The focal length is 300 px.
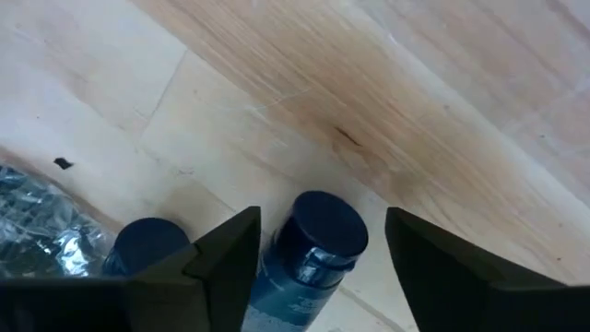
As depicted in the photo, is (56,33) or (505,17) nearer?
(505,17)

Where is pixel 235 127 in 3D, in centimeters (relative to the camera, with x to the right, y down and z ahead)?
(-2.3, -1.5, 11.2)

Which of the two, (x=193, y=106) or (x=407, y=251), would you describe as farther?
(x=193, y=106)

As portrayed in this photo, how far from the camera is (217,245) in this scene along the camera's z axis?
73 mm

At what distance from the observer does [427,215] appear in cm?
11.3

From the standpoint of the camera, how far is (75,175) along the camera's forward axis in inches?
5.14

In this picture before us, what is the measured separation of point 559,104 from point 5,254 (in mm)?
243

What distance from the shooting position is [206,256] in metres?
0.067

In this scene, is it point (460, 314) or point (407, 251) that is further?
point (407, 251)

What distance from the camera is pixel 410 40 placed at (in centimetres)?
9.3

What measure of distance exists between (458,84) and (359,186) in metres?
0.048

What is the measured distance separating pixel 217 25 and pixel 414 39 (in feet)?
0.213

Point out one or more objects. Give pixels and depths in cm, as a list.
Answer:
- dark navy tube (313, 242): 9.0 cm

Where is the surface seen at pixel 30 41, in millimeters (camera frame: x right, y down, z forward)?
(-100, -48, 111)

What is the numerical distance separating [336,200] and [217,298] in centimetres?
5.7

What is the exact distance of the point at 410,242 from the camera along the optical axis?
8.6 centimetres

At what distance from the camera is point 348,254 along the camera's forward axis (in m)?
0.092

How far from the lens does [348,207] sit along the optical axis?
110mm
